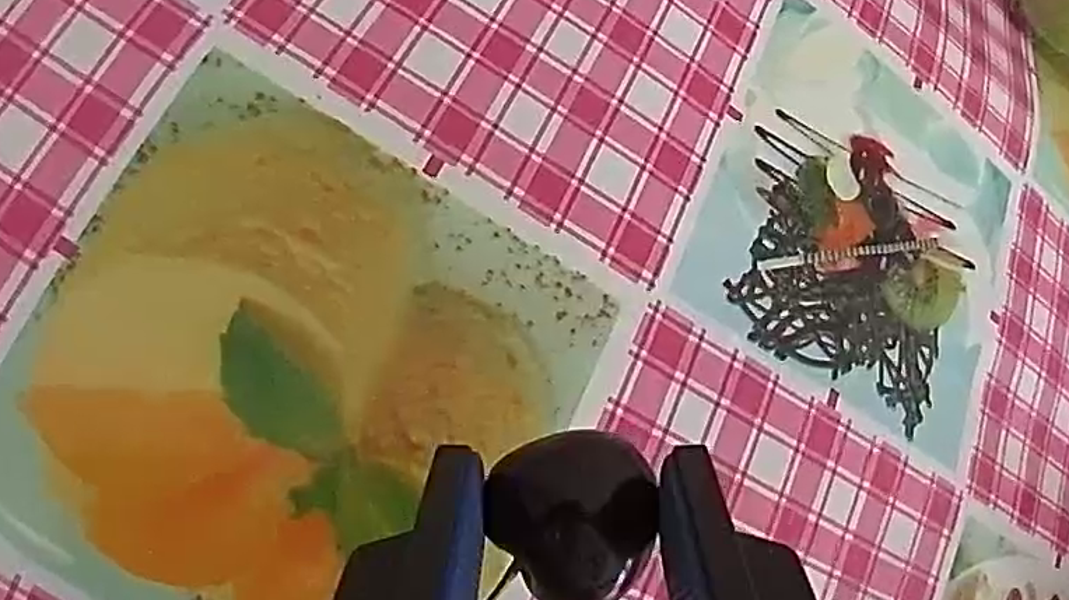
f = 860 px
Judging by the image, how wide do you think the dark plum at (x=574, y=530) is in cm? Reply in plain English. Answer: Maybe 2.4 cm.
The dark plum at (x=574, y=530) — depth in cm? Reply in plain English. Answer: 11.5 cm, roughly.
